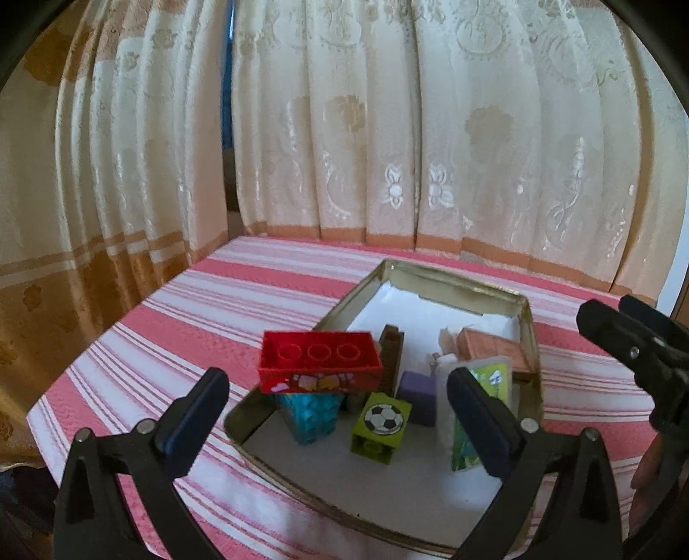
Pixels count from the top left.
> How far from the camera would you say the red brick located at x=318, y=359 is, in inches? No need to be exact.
5 inches
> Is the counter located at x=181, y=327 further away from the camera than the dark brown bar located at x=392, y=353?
Yes
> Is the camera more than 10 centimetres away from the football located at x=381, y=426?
Yes
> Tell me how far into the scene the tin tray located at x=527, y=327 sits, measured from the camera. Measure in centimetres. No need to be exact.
23 centimetres
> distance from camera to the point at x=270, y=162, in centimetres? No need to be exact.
46 centimetres
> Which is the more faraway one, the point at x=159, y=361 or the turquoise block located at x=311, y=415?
The point at x=159, y=361
